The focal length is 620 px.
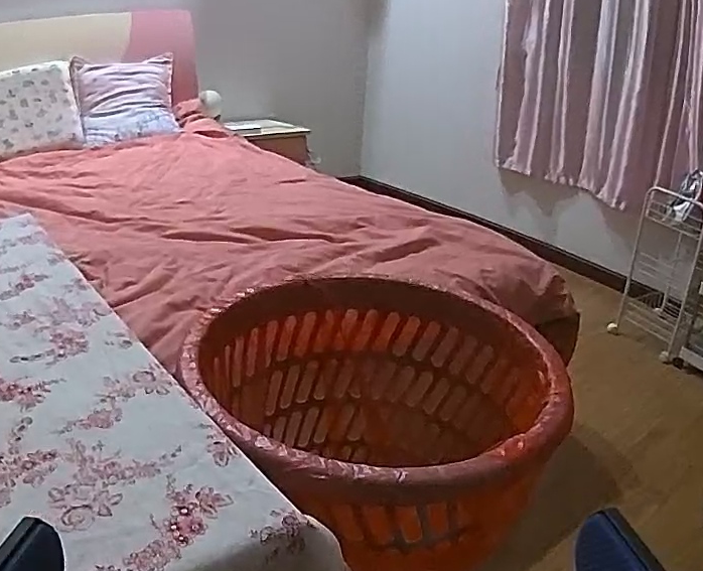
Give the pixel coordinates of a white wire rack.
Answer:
[668, 263]

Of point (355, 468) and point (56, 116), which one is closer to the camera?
point (355, 468)

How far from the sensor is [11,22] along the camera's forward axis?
2.08 m

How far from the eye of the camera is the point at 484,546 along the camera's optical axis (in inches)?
13.67

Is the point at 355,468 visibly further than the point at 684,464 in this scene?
No

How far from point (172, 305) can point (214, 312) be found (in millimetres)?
565

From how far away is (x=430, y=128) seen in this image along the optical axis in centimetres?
309.3

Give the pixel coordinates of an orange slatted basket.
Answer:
(386, 414)

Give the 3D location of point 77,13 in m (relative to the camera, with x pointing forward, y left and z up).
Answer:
(2.244, 1.115, 1.157)

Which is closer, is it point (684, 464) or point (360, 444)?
point (360, 444)

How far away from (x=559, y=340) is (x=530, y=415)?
1049 millimetres

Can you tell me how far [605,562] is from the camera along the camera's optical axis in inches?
3.75

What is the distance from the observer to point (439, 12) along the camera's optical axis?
287.6 cm

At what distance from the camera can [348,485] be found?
0.30m

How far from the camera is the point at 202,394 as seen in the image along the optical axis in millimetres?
353

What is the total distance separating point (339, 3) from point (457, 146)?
993mm

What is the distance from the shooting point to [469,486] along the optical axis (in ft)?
1.03

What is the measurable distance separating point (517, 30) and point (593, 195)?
0.79 metres

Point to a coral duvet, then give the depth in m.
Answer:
(245, 223), 1.426 m

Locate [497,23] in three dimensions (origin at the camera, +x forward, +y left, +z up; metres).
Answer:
(2.652, -0.672, 1.215)
